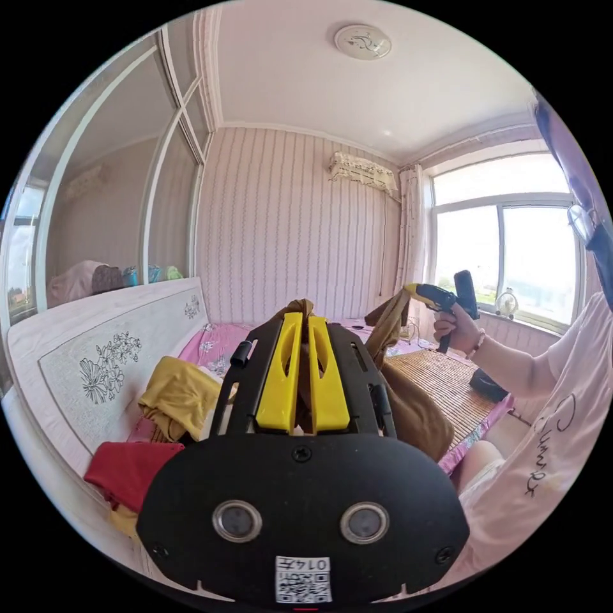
**Question:** What's the z-distance of pixel (427, 211) from the camera?
**Answer:** 2.28 m

**Question:** I'd like the distance from the camera to pixel (339, 175).
**Answer:** 2.04 m

**Question:** Check whether the distance from the camera to pixel (344, 307) is below 6 m. (Y/N)
**Answer:** Y

**Question:** How far from the camera would you say pixel (308, 216) is?
**Answer:** 2.14 m

**Question:** how far away is pixel (295, 273) from the camera in this shot
**Answer:** 2.26 m

**Question:** Report the depth value at pixel (310, 210).
**Answer:** 2.12 m

**Question:** How far into the scene is pixel (307, 215), counting from the camera?
**Answer:** 2.13 m

**Question:** what's the real distance pixel (339, 175) to pixel (310, 210)
**Answer:** 0.69 m

